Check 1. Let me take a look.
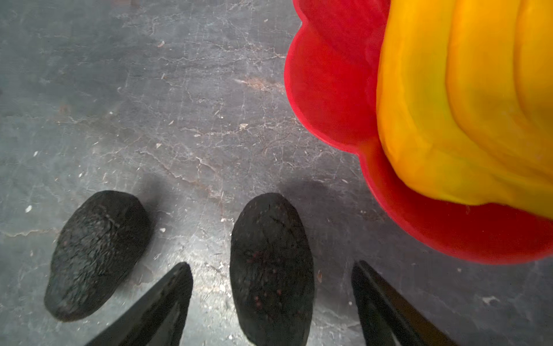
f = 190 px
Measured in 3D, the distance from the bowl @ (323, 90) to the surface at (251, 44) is 104 mm.
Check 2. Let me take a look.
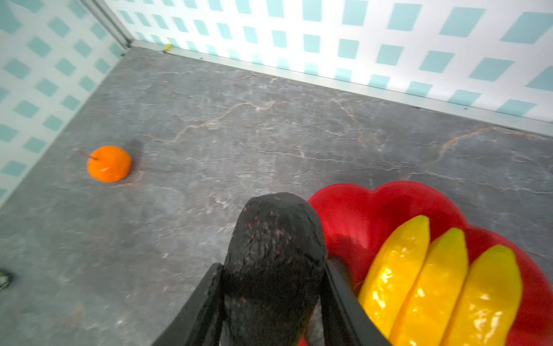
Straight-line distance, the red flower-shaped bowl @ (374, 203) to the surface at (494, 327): 122 mm.
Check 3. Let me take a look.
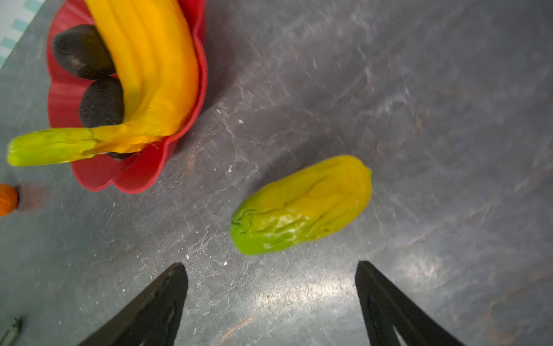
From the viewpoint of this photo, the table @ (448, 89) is 138 mm away.
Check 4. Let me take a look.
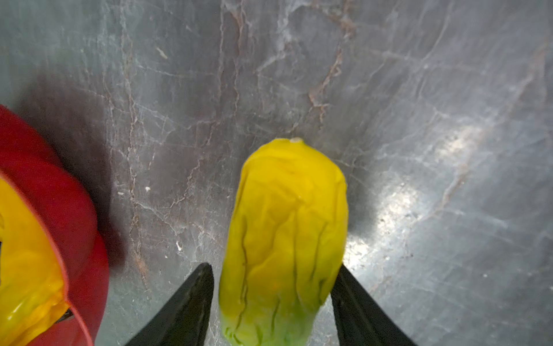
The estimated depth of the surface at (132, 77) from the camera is 117 mm.
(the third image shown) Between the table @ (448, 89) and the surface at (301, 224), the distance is 138 mm.
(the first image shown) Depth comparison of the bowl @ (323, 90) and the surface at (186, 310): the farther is the bowl @ (323, 90).
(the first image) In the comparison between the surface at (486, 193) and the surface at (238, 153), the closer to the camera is the surface at (486, 193).
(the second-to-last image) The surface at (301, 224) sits 134 mm from the camera.
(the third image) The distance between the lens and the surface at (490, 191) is 130 mm.
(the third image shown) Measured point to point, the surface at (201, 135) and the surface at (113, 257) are 225 mm apart.
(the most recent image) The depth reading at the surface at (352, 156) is 93 mm.
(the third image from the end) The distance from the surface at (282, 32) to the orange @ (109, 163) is 359 mm.
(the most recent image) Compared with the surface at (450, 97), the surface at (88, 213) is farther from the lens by 63 mm.
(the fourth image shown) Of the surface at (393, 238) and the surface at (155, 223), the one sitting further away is the surface at (155, 223).
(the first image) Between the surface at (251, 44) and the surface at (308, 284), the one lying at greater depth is the surface at (251, 44).
